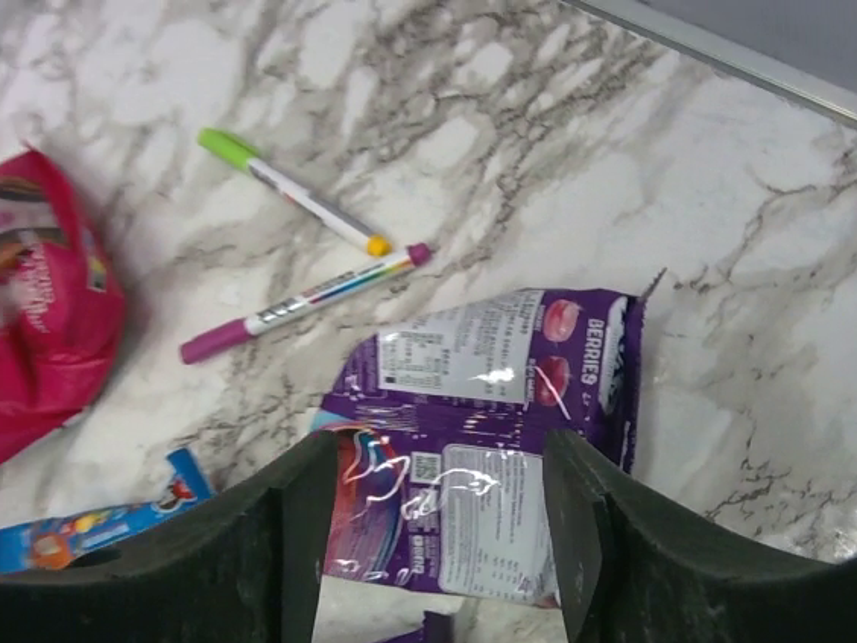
Sweeping across the image from its right edge, which of the purple packet at <442, 406> or the green pen at <219, 143> would the gripper draw level with first?
Answer: the purple packet
If the purple packet at <442, 406> drifted to the right in the image and the green pen at <219, 143> didn't move, would the two get closer horizontally?
Answer: no
If both were the same real size, which would look bigger in the photo: the purple packet at <442, 406> or the green pen at <219, 143>?
Answer: the purple packet
